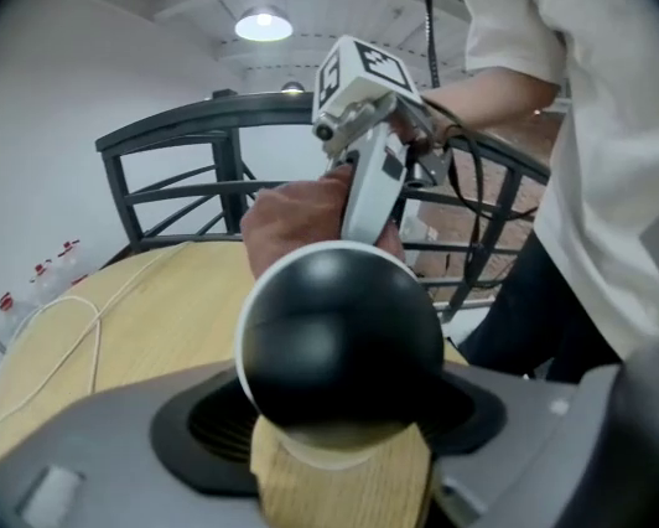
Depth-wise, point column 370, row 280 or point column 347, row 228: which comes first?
point column 370, row 280
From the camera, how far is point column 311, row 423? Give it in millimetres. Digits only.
82
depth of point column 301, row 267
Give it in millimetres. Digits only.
90
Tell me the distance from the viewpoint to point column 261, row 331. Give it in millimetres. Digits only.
85
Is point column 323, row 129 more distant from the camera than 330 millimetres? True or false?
False
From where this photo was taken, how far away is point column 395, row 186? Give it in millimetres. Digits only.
116
